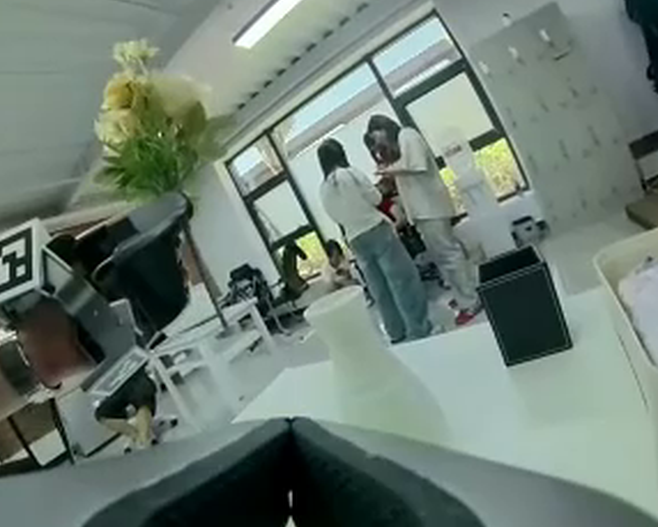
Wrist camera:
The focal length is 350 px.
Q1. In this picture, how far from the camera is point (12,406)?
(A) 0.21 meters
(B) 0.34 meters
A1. A

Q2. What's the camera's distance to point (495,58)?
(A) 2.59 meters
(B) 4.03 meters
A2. A

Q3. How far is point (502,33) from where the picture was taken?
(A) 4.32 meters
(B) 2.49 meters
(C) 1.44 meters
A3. B

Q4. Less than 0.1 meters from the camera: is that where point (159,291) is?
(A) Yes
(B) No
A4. B

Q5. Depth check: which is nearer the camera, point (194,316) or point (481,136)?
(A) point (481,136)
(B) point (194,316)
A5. B

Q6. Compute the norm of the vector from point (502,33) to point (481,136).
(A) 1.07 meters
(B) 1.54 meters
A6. A

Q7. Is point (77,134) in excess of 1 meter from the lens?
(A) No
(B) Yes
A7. B

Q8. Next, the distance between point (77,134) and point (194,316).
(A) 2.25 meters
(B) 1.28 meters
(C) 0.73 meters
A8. A

